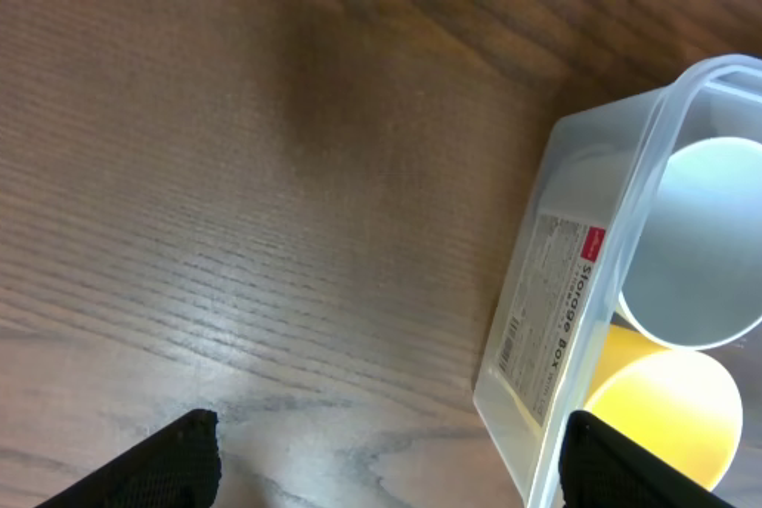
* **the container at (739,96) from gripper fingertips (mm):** 160
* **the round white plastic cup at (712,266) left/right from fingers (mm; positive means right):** +141
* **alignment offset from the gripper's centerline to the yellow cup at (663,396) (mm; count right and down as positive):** [+112, +57]
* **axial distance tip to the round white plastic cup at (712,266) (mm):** 112
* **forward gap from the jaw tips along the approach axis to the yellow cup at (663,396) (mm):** 76
